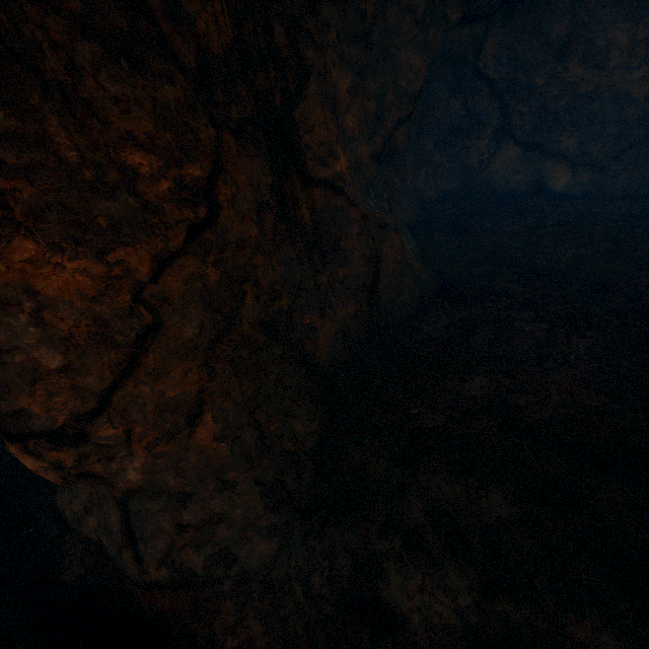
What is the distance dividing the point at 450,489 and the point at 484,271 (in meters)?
3.67

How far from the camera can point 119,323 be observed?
1.85 metres

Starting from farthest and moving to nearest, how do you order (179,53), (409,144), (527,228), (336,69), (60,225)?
(409,144) → (527,228) → (336,69) → (179,53) → (60,225)

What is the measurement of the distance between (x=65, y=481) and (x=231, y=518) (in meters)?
1.09

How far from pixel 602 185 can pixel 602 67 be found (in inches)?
82.3

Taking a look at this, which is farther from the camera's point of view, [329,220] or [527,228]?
[527,228]

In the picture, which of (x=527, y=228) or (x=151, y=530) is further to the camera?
(x=527, y=228)

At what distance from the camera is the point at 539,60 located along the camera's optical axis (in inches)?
243

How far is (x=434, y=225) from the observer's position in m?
6.84

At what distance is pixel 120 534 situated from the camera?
2217mm

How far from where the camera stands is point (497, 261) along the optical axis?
5.16 metres

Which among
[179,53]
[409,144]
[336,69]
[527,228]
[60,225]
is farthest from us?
[409,144]

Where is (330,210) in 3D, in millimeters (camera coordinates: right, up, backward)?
(65, 1328, -3777)

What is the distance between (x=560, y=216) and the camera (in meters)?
6.08

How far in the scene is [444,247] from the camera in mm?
5855

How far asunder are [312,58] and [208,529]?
13.8 feet

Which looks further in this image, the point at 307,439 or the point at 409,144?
the point at 409,144

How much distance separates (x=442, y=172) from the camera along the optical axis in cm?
815

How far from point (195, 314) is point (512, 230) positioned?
5.94 m

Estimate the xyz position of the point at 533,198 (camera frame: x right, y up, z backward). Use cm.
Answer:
(465, 280, -720)

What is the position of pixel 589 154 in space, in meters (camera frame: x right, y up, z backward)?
(5.47, 3.50, -6.69)

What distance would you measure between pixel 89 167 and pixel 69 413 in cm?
131

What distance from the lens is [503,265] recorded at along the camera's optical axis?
5.00 meters
